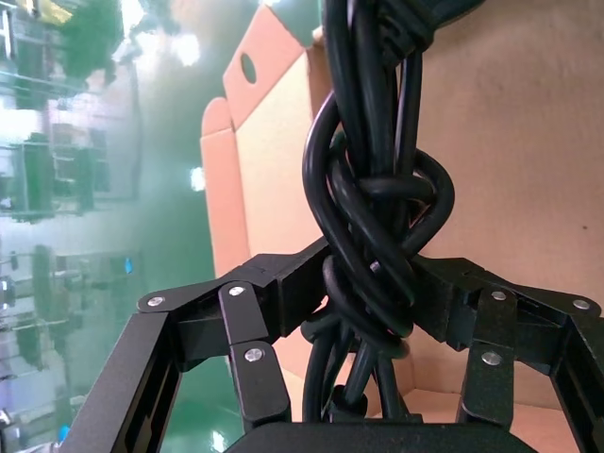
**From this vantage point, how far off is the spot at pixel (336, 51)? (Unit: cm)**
11.9 centimeters.

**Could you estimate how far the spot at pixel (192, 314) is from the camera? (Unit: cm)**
11.9 centimeters.

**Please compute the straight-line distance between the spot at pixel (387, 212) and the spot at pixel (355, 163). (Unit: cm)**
1.9 centimeters.

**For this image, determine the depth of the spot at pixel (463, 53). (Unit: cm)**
21.6 centimeters.

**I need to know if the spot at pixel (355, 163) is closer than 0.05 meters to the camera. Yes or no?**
No.

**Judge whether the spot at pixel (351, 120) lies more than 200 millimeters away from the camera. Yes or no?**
No.

